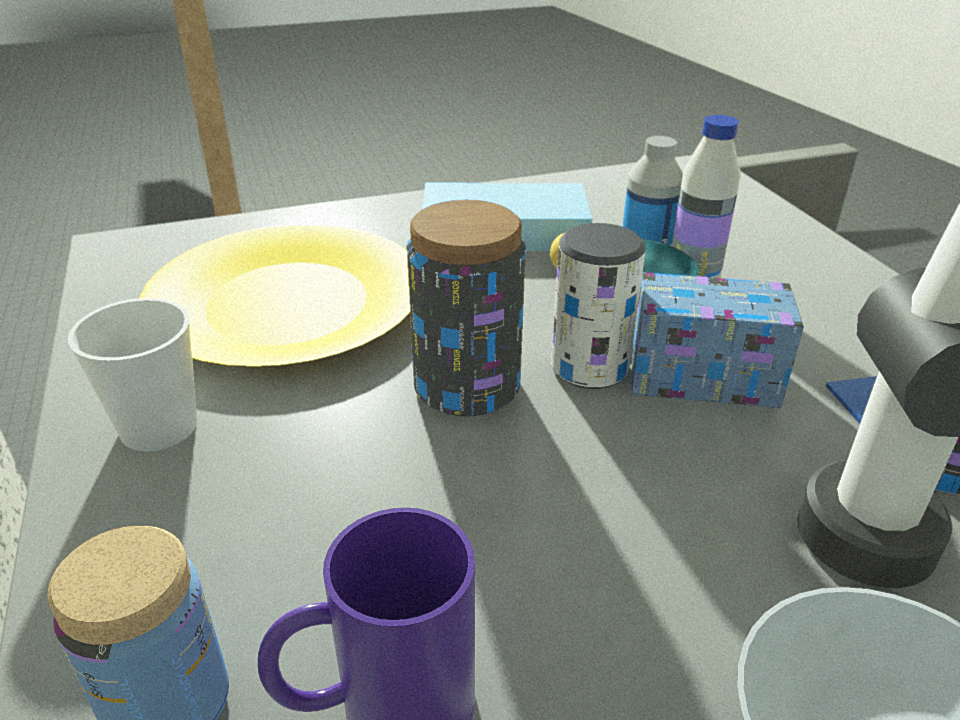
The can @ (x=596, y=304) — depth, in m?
about 0.614 meters

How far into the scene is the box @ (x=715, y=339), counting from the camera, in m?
about 0.617 meters

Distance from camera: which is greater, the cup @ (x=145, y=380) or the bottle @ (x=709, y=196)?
the bottle

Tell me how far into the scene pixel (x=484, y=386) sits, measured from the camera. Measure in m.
about 0.614 meters

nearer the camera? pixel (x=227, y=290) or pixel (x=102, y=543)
pixel (x=102, y=543)

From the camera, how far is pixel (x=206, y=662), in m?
about 0.401 meters

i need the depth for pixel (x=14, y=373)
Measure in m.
about 1.851 meters

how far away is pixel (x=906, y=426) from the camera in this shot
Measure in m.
about 0.451 meters

